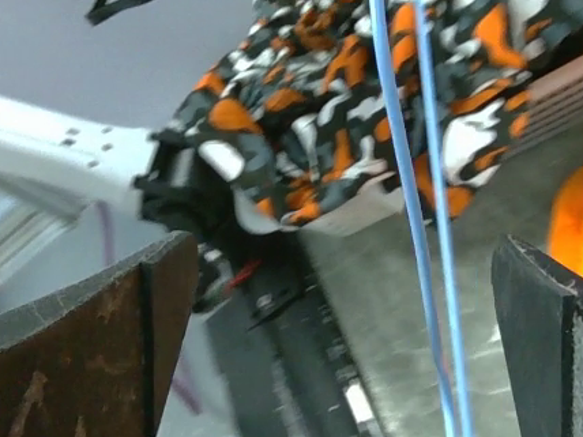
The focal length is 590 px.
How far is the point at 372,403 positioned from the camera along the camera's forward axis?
465 mm

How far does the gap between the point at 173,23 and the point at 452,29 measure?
440mm

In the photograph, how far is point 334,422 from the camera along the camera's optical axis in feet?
1.56

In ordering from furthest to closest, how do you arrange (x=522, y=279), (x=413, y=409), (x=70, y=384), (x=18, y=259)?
(x=18, y=259), (x=413, y=409), (x=522, y=279), (x=70, y=384)

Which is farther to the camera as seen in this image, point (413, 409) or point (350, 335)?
point (350, 335)

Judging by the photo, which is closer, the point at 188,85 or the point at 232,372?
the point at 232,372

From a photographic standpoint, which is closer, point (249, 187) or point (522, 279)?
point (522, 279)

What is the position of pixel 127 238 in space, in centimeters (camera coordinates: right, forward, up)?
(-20.1, 77.0, -2.4)

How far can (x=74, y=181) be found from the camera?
0.52 m

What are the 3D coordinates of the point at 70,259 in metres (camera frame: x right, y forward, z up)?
(-0.289, 0.830, -0.052)

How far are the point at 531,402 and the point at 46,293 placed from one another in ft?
2.62

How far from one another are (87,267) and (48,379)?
29.18 inches

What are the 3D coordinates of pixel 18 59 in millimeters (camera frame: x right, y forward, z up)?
(-322, 732, 191)

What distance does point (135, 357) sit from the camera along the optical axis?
11.6 cm

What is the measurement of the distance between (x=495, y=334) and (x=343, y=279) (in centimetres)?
15.4

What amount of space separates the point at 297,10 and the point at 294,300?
0.857ft

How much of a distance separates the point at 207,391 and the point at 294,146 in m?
0.25

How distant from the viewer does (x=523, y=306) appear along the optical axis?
115 millimetres

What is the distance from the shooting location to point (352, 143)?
1.324 ft

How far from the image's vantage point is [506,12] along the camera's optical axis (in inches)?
14.85

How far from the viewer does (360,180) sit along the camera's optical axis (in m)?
0.38

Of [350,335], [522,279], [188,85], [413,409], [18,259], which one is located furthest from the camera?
[18,259]

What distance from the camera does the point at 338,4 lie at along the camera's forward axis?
1.576 feet
